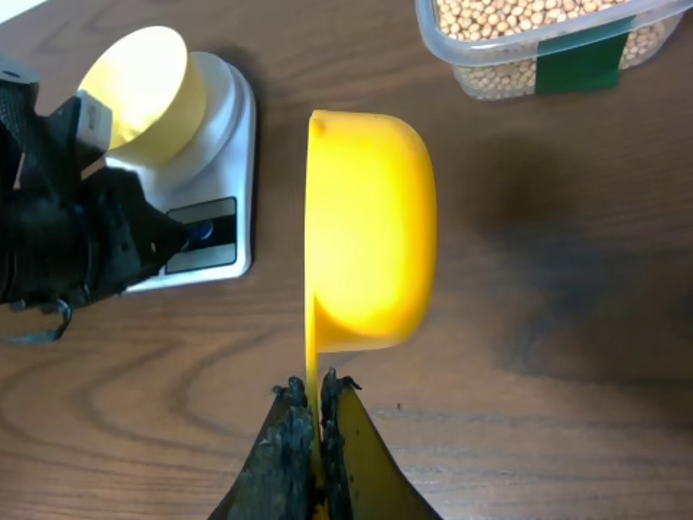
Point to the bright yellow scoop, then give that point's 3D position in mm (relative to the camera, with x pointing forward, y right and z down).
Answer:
[373, 231], at (98, 5, -6)

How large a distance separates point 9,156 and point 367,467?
215mm

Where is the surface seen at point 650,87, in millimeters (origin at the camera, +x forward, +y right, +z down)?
(311, 190, -109)

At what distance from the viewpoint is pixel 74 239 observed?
9.65 inches

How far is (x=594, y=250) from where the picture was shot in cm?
28.7

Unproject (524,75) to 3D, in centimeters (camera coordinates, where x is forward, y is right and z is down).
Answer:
(30.5, 11.2, -11.6)

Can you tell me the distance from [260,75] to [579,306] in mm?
329

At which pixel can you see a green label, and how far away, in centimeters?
(582, 67), 29.7 centimeters

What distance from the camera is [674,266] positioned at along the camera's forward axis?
272 mm

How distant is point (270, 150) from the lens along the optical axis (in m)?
0.40

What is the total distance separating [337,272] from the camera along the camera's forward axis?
97 millimetres

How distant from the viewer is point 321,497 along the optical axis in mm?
64

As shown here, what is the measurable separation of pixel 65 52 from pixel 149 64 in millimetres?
286

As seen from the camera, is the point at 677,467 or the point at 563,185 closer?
the point at 677,467

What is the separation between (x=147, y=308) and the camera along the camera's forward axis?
378mm

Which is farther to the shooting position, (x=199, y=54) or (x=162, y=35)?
(x=199, y=54)

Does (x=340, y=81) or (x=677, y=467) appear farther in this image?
(x=340, y=81)

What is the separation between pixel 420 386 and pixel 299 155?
0.672ft

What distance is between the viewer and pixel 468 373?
0.933 ft
